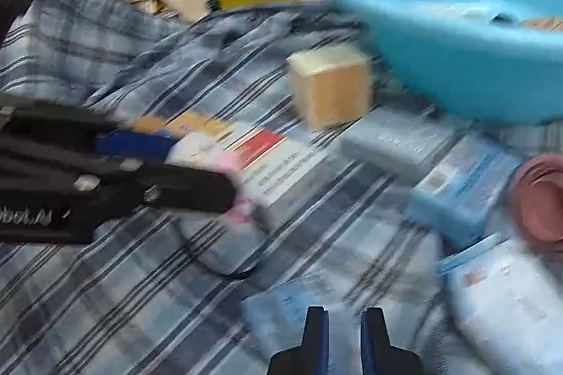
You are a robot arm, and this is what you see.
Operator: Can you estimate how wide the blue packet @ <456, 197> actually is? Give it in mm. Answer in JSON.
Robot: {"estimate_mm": 41}
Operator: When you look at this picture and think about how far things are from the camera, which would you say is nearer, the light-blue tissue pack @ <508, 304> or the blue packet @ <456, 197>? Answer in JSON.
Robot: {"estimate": "light-blue tissue pack"}
